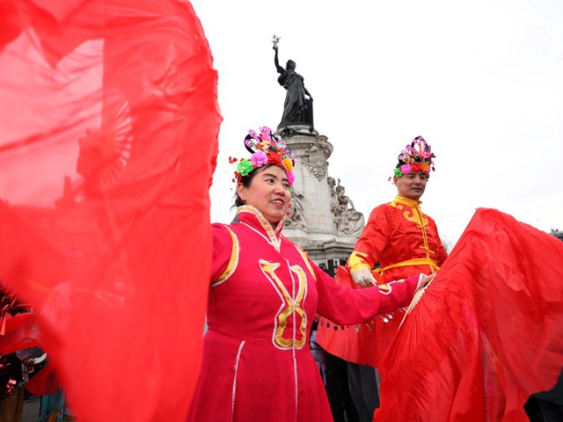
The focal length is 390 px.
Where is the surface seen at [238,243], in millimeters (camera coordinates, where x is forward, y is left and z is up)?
(2134, 234, -179)

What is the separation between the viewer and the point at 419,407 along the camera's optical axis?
230 cm

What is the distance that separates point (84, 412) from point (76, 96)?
92 cm

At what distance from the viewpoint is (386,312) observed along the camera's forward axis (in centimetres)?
285

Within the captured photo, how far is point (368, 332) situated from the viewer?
340 centimetres

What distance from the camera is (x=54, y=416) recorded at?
4811mm

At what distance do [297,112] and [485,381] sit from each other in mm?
15644

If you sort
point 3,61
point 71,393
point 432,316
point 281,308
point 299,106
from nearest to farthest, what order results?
point 71,393, point 3,61, point 281,308, point 432,316, point 299,106

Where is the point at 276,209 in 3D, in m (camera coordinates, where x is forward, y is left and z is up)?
(2.38, 0.03, 0.01)

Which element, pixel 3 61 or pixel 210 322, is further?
pixel 210 322

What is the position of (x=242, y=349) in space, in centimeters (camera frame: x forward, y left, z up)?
(192, 19, -68)

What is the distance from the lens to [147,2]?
1.42 meters

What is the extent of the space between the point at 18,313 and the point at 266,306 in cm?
173

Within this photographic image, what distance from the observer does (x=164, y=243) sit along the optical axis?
1.19m

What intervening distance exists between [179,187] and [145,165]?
13 cm

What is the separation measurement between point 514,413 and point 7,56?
2.68 m

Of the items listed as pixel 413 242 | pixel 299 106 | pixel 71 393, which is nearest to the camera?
pixel 71 393

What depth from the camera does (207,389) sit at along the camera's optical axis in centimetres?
184

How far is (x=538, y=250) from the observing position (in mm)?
2563

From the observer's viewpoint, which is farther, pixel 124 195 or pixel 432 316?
pixel 432 316

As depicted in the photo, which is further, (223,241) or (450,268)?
(450,268)

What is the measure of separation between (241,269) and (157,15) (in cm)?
120

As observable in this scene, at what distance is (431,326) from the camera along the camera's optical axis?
96.5 inches
